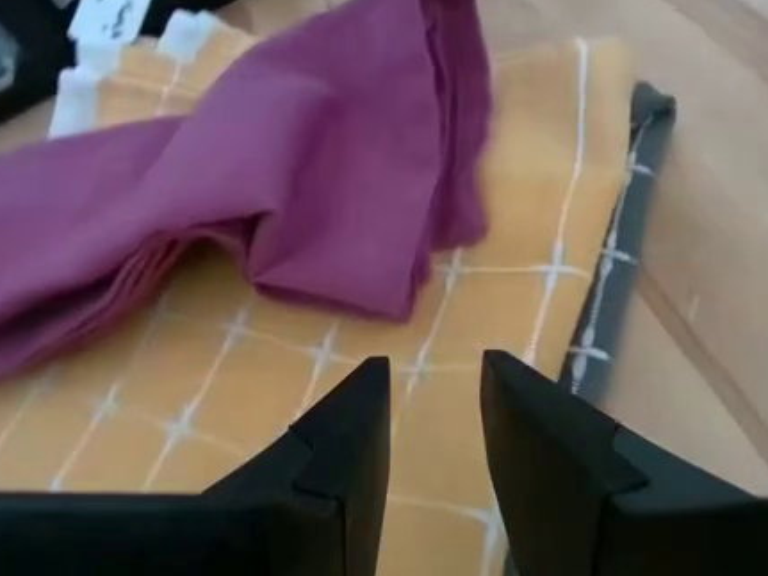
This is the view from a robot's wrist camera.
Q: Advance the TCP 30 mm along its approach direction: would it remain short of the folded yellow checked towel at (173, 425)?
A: Yes.
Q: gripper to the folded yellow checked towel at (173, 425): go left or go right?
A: Left!
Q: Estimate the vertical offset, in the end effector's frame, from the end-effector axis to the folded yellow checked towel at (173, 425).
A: Down by 4.2 cm.
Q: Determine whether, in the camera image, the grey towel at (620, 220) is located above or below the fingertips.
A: Above.
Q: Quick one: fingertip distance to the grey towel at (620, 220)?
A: Roughly 9.8 cm.
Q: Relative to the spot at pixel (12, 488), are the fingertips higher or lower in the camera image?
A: Higher.
